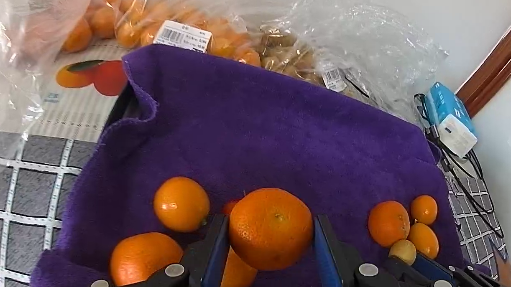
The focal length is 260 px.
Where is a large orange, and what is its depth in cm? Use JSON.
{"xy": [271, 223], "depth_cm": 10.4}
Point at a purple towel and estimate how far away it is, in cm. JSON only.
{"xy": [238, 128], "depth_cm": 21.9}
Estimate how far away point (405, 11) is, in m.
0.338
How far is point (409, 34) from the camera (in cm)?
28.2
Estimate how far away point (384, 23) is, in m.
0.280
